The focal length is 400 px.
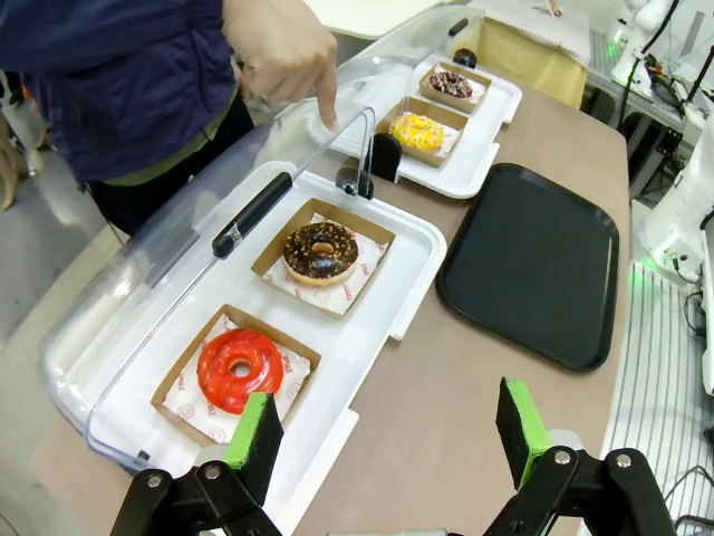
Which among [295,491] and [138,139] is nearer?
[295,491]

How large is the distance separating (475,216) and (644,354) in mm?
460

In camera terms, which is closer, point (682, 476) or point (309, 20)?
point (309, 20)

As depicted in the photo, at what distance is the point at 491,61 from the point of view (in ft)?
4.73

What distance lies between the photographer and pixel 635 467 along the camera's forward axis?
78 millimetres

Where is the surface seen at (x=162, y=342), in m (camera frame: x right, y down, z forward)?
(-0.242, 0.064, 0.438)

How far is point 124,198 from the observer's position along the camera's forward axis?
0.52 meters

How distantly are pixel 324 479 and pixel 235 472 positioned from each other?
0.32m

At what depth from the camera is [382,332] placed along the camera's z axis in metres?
0.48

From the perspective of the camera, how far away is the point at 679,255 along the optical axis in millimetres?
756

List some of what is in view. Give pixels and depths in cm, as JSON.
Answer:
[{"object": "bench", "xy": [445, 380], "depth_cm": 45.6}]

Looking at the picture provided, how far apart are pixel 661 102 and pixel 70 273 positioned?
261.6cm

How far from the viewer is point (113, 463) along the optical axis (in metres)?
0.36

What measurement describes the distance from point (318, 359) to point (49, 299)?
5.003 ft

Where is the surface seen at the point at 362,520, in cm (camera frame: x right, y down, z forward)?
(-0.3, 23.4, 36.1)

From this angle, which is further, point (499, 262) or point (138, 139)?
point (499, 262)

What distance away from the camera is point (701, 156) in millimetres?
636

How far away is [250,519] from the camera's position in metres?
0.07
